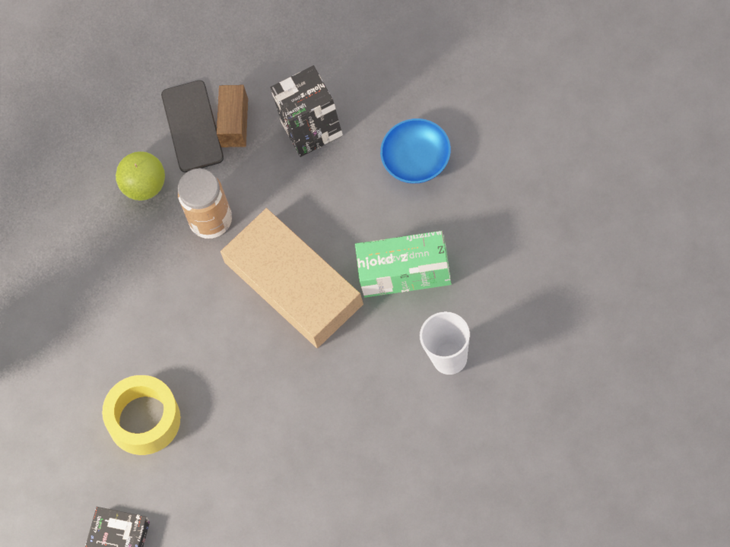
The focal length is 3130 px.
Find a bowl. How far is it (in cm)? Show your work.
Position in the image: (415, 150)
Edges: (391, 174), (439, 126)
Apparent size = sqrt((439 - 391)**2 + (174 - 126)**2) = 68 px
Actual size ~ 10.5 cm
Depth = focal length * actual size / apparent size = 3130 * 10.5 / 68 = 483.3 cm
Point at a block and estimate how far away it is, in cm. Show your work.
Position in the image: (232, 115)
Edges: (231, 146), (233, 85)
Apparent size = sqrt((233 - 231)**2 + (146 - 85)**2) = 61 px
Actual size ~ 9.6 cm
Depth = focal length * actual size / apparent size = 3130 * 9.6 / 61 = 492.6 cm
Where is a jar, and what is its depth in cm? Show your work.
Position in the image: (204, 203)
Edges: (183, 211), (224, 195)
Apparent size = sqrt((224 - 183)**2 + (211 - 195)**2) = 44 px
Actual size ~ 6.7 cm
Depth = focal length * actual size / apparent size = 3130 * 6.7 / 44 = 476.6 cm
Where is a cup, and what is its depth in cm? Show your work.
Position in the image: (445, 341)
Edges: (440, 372), (447, 312)
Apparent size = sqrt((447 - 440)**2 + (372 - 312)**2) = 60 px
Actual size ~ 9.3 cm
Depth = focal length * actual size / apparent size = 3130 * 9.3 / 60 = 485.2 cm
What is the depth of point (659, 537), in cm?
459.4
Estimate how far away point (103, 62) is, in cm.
497.9
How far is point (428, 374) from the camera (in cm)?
472.6
